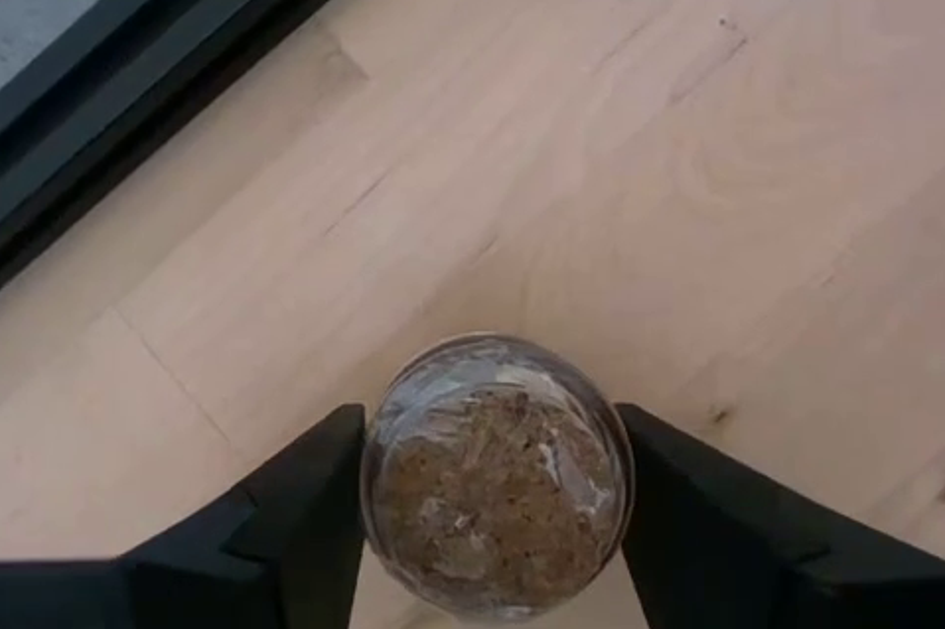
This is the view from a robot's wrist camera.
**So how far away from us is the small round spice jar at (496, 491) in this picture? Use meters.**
0.084 meters.

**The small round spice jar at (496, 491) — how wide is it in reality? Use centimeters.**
3.7 centimeters.

